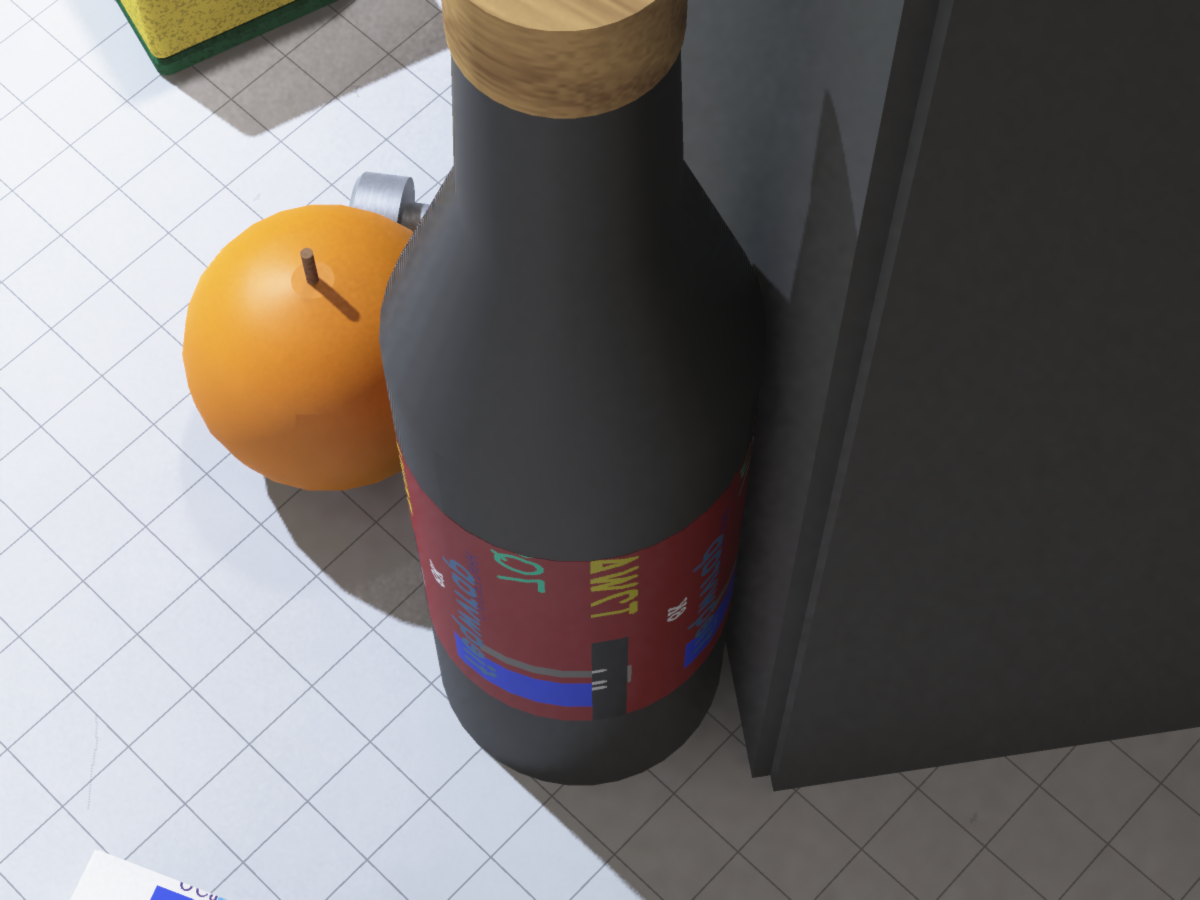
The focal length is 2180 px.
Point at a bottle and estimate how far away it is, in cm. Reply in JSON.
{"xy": [574, 391], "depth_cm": 31.0}
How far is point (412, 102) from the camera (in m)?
0.524
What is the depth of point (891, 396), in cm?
29.4
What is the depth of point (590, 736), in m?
0.421
